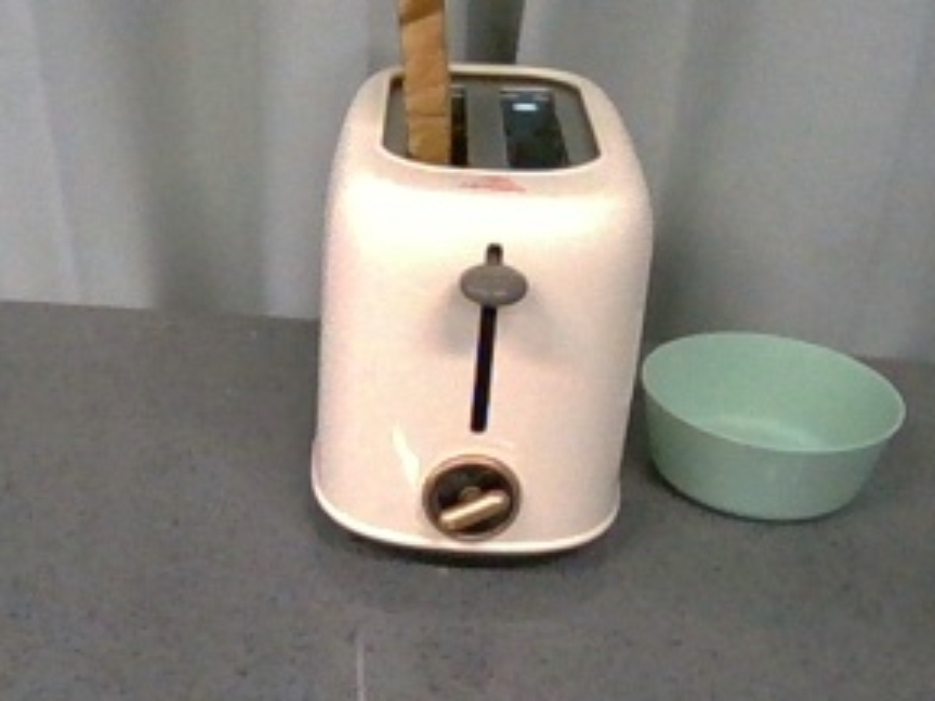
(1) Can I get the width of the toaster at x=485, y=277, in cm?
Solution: 12.5
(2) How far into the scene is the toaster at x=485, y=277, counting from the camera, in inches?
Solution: 18.2
